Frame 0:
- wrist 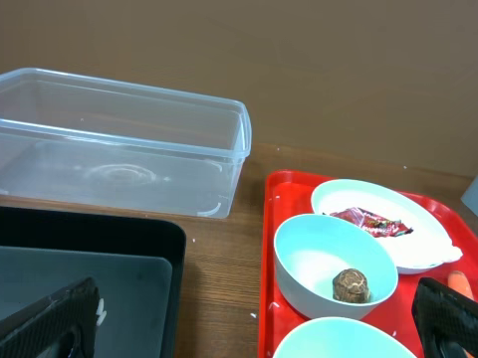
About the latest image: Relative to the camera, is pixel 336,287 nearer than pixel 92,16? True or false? true
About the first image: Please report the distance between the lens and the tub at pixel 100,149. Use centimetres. 33.5
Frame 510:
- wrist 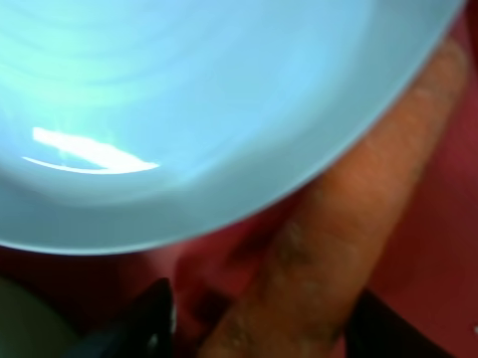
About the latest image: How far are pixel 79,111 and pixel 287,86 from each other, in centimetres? 6.0
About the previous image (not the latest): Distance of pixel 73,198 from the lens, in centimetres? 37.8
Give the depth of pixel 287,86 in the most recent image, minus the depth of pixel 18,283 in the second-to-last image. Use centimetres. -19.8
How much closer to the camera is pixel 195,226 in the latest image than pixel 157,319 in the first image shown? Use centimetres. 19.0
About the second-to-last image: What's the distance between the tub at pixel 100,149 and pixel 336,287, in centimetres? 27.3
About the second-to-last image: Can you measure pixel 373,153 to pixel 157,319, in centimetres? 49.2
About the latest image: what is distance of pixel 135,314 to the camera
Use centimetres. 7.1
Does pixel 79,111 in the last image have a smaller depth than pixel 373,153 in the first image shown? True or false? true
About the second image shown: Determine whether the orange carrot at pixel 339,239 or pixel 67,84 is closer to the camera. orange carrot at pixel 339,239
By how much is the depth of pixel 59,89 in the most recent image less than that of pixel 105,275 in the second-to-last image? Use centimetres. 20.4
